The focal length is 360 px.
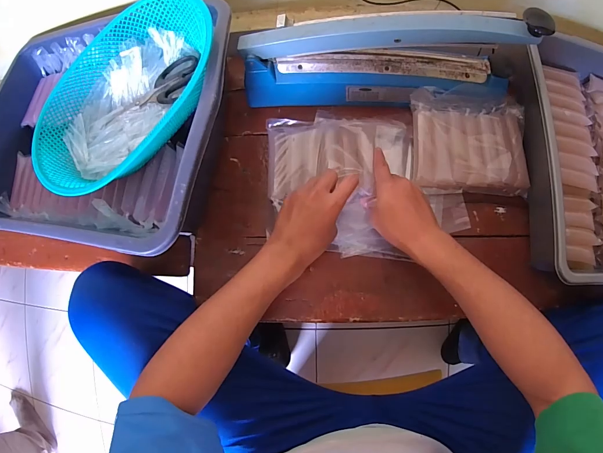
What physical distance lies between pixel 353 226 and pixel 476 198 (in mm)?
191

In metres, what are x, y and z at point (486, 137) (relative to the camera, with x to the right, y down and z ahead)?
(0.268, -0.132, 0.460)

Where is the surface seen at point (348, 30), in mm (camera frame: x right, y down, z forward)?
(53, -242, 390)

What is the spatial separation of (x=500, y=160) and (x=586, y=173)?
0.154 meters

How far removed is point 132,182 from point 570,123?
66.0 cm

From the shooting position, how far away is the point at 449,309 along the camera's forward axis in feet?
1.562

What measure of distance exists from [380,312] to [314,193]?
19.2 cm

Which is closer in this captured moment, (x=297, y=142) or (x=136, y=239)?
(x=136, y=239)

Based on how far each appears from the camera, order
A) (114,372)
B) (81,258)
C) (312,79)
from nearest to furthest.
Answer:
(114,372)
(312,79)
(81,258)

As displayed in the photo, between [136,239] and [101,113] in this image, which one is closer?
[136,239]

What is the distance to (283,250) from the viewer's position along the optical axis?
1.350 feet

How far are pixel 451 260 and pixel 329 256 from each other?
0.596 ft

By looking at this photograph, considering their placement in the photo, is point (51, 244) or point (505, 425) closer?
point (505, 425)

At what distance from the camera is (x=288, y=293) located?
496mm

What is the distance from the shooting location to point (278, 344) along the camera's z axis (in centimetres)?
69.9

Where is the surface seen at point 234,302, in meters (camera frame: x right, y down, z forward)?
(-0.074, 0.082, 0.378)

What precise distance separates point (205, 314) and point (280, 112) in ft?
1.086

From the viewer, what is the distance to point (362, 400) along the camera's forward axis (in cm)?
48.7

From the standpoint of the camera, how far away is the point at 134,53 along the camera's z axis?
1.444ft

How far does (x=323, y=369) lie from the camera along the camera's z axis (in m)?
0.739

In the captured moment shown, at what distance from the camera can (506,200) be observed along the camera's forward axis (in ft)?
1.580

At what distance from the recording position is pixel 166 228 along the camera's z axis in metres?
0.367

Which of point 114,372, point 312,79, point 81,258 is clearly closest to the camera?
point 114,372
